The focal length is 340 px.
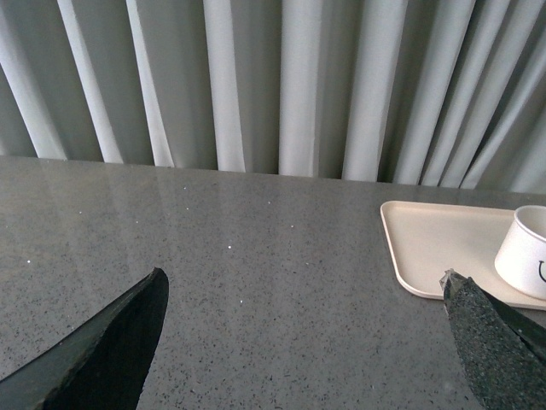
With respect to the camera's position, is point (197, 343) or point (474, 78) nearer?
point (197, 343)

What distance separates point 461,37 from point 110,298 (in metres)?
0.61

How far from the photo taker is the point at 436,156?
63.8 centimetres

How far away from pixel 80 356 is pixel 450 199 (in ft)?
2.21

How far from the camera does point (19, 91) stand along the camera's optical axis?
0.67 metres

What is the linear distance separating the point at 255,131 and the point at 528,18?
1.512 ft

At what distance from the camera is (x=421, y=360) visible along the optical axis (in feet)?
1.13

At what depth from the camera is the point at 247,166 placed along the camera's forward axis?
0.71m

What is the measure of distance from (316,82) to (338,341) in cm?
42.1

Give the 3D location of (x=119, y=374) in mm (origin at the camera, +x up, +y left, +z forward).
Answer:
(-36, 34, 75)

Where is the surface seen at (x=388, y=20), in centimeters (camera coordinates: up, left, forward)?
(29.1, -17.8, 51.7)

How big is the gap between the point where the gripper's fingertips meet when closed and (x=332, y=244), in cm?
41.4

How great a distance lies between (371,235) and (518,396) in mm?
466

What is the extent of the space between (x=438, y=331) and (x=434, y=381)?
0.06m

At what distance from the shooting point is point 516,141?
62.5cm

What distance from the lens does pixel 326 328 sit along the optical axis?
0.38 metres

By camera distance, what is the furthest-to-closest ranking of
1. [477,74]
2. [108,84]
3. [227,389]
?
[108,84]
[477,74]
[227,389]

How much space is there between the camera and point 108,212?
57.5cm

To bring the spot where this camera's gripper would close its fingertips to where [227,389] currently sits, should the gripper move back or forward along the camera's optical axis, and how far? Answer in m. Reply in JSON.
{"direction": "forward", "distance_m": 0.213}

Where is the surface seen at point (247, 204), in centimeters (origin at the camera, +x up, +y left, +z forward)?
(1.0, 4.3, 60.1)

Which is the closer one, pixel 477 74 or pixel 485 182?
pixel 477 74

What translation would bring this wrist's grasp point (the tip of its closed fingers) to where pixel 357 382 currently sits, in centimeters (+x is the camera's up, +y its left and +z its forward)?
(-14.3, -7.2, 22.2)

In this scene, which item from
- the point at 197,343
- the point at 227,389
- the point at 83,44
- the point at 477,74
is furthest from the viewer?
the point at 83,44

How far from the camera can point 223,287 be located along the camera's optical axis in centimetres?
42.7

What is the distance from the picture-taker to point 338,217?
0.57 m

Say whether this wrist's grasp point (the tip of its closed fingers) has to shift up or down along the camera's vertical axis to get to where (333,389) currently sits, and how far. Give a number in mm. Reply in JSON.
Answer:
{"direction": "down", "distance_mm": 147}

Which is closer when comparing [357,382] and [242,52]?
[357,382]
